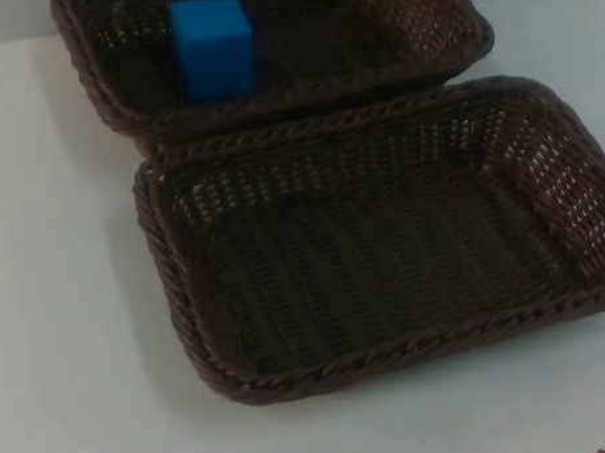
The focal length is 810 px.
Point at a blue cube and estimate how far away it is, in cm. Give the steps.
Location: (212, 30)
Edges: (179, 54), (252, 42)
Size in the image = √((252 - 179)² + (54 - 42)²) = 74 px
True size ≈ 5.3 cm
Distance = focal length × true size / size in the image = 810 × 5.3 / 74 = 58.0 cm
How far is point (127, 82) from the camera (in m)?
0.619
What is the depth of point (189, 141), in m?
0.521
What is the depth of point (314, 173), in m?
0.542
